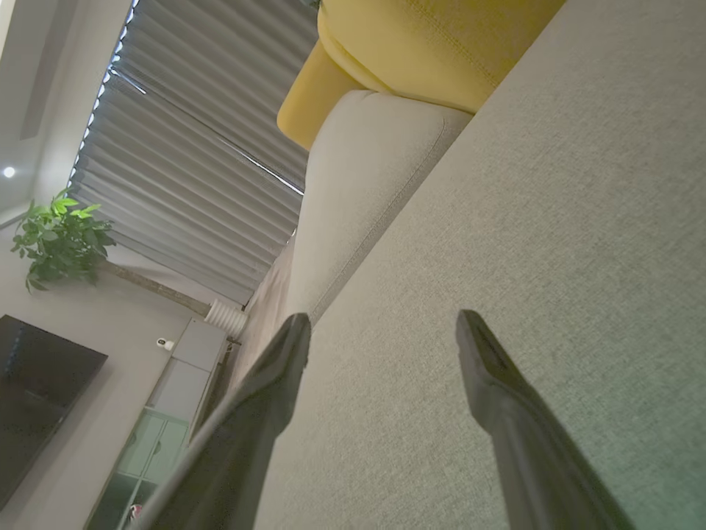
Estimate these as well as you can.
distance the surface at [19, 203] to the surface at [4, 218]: 0.4 m
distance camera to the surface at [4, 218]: 3.3 m
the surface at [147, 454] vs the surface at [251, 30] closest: The surface at [147, 454]
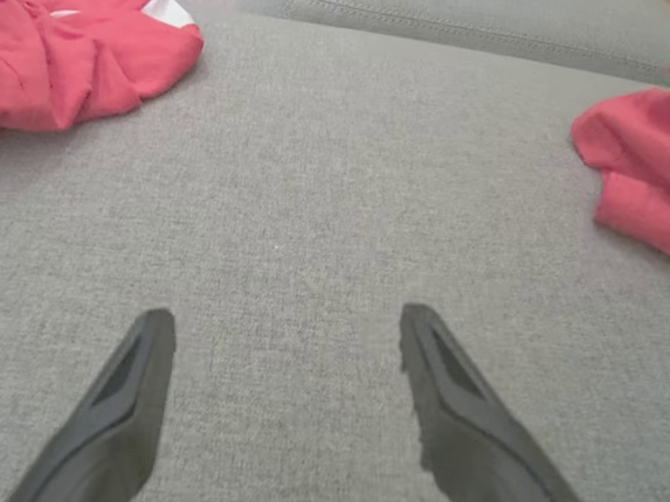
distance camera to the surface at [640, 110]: 0.3 m
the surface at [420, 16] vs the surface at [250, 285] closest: The surface at [250, 285]
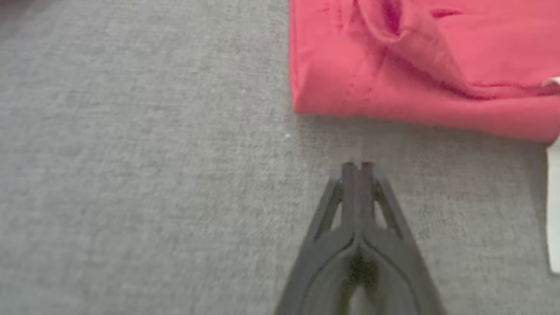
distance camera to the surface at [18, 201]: 0.1 m
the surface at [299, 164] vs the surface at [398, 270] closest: The surface at [398, 270]
